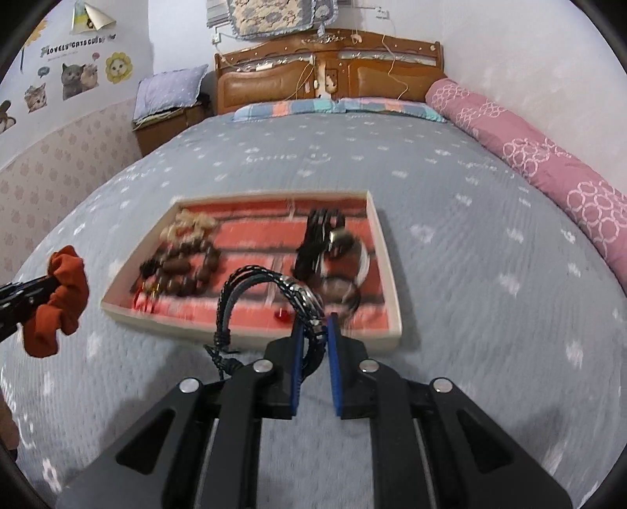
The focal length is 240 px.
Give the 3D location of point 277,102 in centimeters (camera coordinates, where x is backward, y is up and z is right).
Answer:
(-134.9, 102.3, -24.3)

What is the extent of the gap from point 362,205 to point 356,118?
3.002 feet

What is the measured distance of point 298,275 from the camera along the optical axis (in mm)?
237

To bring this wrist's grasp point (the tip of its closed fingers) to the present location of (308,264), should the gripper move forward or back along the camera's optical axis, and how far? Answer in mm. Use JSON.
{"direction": "forward", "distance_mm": 104}

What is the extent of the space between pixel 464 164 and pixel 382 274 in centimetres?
53.5

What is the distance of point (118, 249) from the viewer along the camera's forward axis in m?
0.337

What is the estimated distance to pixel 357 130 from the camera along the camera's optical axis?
0.843 metres

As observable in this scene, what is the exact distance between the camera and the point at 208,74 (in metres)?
1.440

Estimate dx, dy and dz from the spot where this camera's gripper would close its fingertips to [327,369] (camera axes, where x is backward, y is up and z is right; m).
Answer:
(-0.060, -0.059, 0.010)

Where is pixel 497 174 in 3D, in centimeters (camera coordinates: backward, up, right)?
(-50.5, 23.2, 51.3)

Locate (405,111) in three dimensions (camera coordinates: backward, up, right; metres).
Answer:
(-1.145, 0.849, 0.531)

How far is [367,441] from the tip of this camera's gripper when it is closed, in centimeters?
10.8

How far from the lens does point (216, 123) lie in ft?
4.105

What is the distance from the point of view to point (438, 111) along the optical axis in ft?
3.745

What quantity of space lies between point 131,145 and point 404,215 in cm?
219.0

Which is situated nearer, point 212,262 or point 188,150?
point 212,262

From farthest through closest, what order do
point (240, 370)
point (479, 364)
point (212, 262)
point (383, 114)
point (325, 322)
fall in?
point (383, 114) → point (212, 262) → point (479, 364) → point (325, 322) → point (240, 370)

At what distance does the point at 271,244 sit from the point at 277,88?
5.431ft

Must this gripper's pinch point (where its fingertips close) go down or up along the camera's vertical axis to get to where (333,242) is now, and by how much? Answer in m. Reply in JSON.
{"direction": "up", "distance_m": 0.051}

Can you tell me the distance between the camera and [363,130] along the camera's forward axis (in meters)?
0.838

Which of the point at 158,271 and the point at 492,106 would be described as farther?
the point at 492,106

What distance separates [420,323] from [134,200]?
68.3cm

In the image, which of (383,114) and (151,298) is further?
(383,114)

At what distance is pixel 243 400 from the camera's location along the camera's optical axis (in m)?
0.060

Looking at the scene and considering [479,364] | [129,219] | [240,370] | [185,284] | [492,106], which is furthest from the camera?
[492,106]

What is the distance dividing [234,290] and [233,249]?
189mm

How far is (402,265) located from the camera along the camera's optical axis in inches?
10.74
